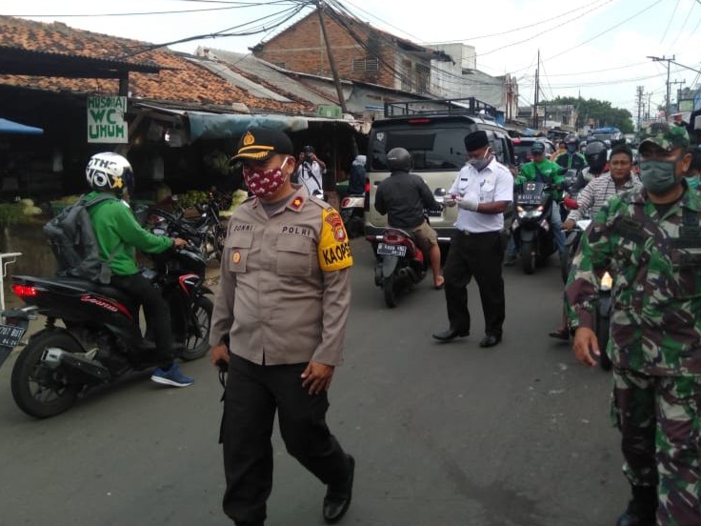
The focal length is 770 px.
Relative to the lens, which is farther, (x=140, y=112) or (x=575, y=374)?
(x=140, y=112)

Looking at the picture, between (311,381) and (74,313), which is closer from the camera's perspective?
(311,381)

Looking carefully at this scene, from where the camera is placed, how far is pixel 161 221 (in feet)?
23.7

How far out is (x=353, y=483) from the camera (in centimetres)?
413

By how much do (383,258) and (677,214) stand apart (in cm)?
550

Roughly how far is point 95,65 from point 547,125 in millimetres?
59475

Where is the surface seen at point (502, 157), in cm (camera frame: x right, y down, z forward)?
(235, -163, 1182)

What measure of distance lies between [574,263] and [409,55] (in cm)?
3172

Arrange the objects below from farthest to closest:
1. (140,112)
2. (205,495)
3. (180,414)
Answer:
1. (140,112)
2. (180,414)
3. (205,495)

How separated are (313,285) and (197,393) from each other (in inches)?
115

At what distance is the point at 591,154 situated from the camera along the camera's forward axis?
8.00 metres

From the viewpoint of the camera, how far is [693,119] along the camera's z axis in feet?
71.9

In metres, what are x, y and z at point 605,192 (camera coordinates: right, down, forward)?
(2.19, -0.61, 6.56)

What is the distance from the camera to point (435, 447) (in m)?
4.63

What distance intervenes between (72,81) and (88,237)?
8.67 m

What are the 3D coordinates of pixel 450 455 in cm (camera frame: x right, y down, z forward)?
(59, 113, 451)

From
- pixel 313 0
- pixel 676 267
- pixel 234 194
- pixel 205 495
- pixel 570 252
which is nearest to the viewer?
pixel 676 267

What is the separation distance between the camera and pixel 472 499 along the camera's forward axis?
3.91 m

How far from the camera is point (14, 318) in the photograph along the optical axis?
5.26m

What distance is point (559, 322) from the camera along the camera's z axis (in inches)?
304

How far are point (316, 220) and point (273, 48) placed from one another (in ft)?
116

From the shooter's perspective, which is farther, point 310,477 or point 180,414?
point 180,414

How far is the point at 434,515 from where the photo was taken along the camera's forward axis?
3.75 meters
